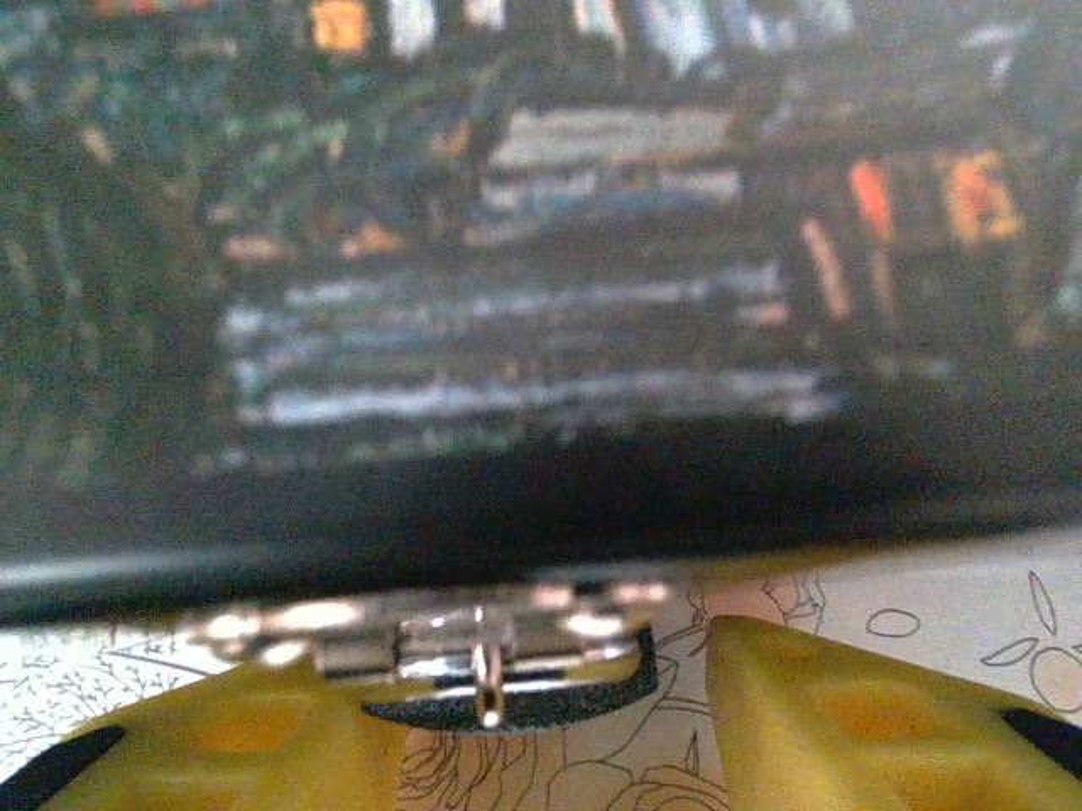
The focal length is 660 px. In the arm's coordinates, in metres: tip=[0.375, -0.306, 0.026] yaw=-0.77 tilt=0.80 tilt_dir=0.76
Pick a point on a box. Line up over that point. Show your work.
Box: at (508, 338)
Where the gripper would land: (559, 647)
Offset right in the image ≈ -0.005 m
Offset up in the image ≈ 0.020 m
Image right, in the arm's axes = (cos(yaw), sin(yaw)) = (cos(-0.77), sin(-0.77)) = (0.718, -0.696)
Image up, in the arm's axes = (-sin(yaw), cos(yaw)) = (0.696, 0.718)
Move = offset right · image right + offset up · image up = -0.005 · (0.718, -0.696) + 0.020 · (0.696, 0.718) = (0.010, 0.018) m
Goal = tip + move = (0.375, -0.306) + (0.010, 0.018) = (0.385, -0.288) m
Length of the move = √(0.010² + 0.018²) = 0.021 m
Lined up already (within 0.02 m)? 0.021 ≥ 0.02, so no
